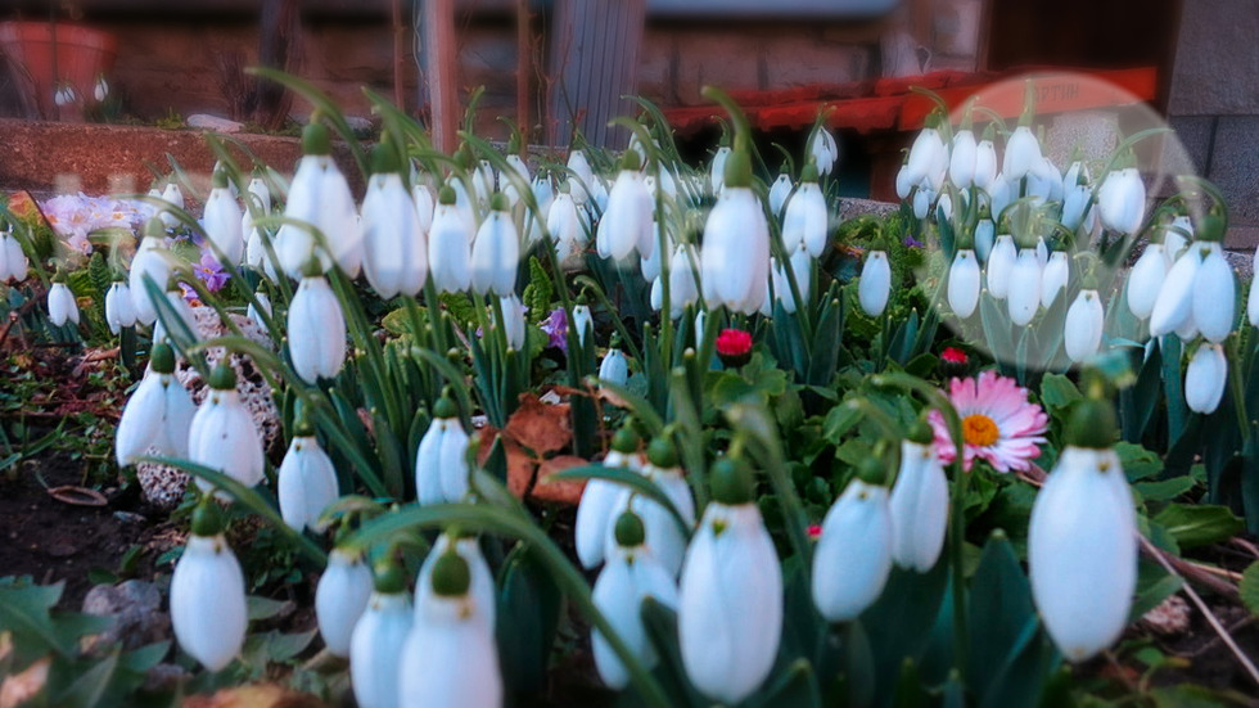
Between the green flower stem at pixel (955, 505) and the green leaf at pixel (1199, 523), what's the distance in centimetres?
18.1 cm

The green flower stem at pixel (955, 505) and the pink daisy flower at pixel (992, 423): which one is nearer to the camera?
The green flower stem

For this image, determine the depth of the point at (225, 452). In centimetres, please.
41.6 cm

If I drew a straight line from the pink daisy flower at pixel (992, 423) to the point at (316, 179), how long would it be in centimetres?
25.3 cm

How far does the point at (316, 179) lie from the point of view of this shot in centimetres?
42.0 cm

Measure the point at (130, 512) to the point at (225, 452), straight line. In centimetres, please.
18.6 cm

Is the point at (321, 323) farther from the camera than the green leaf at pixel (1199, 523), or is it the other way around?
The green leaf at pixel (1199, 523)

